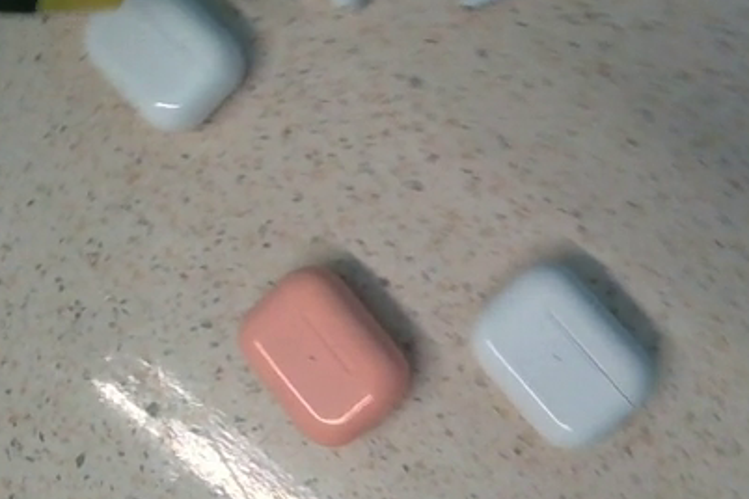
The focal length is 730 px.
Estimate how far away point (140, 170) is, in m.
0.280
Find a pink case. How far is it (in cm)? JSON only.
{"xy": [325, 354], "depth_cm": 24.5}
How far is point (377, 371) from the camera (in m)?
0.243
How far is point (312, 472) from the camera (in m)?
0.265
